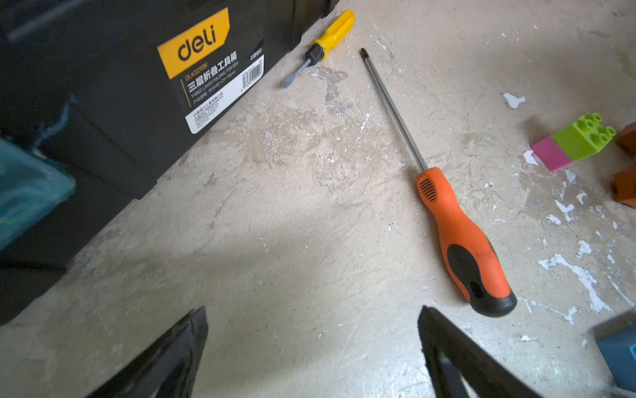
Q1. If the pink brick near [546, 148] and the yellow screwdriver near [323, 44] swapped places, would the pink brick near [546, 148] end up farther right in the picture?
A1. no

Q2. Which is nearer the left edge of the frame, the yellow screwdriver near [323, 44] or the pink brick near [546, 148]?
A2. the yellow screwdriver

Q3. If the robot grabbed at the view's centre and missed the orange screwdriver near [469, 254], on which side of the orange screwdriver near [469, 254] did that attempt land, left or right?
A3. left

